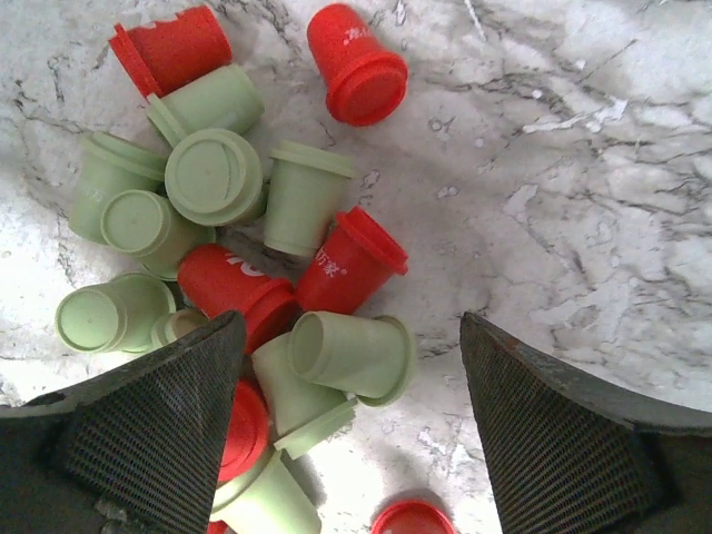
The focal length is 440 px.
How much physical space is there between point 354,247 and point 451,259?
0.052 meters

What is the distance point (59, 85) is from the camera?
207 mm

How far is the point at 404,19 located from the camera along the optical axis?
20.0 cm

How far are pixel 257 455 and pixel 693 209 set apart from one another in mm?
207

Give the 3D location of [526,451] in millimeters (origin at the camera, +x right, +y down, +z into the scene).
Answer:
(36, 38, 91)

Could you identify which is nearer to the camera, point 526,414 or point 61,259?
point 526,414

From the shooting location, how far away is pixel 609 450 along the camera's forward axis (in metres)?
0.061

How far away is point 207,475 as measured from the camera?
0.374 feet

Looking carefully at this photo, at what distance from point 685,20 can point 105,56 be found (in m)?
0.268

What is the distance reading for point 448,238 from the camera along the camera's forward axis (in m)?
0.193

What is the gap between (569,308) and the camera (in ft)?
0.619

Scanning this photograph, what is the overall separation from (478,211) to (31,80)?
0.222 m

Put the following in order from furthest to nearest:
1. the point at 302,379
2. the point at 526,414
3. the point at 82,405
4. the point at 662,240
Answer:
the point at 662,240 > the point at 302,379 > the point at 526,414 > the point at 82,405

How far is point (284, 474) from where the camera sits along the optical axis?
0.565 feet

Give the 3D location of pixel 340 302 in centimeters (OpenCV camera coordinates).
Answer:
(-0.6, 1.3, 16.9)

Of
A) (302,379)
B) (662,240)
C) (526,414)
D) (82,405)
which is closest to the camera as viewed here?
(82,405)

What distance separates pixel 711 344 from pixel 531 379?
0.151 metres

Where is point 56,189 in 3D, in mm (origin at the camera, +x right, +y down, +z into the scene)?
(-142, -37, 204)

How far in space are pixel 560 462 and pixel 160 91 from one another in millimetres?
186

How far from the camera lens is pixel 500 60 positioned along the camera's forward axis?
19.7cm

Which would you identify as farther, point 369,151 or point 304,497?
point 369,151

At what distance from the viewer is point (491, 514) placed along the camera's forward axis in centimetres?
18.6

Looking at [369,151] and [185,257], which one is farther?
[369,151]

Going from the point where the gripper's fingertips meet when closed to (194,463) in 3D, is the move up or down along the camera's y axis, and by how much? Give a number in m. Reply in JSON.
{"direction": "down", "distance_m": 0.029}

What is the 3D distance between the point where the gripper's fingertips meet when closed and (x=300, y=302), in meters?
0.027

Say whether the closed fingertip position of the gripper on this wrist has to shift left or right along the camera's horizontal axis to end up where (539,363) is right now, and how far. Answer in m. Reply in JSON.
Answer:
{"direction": "right", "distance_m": 0.048}

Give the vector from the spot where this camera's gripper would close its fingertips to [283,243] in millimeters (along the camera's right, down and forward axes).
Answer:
(-23, -28, 25)
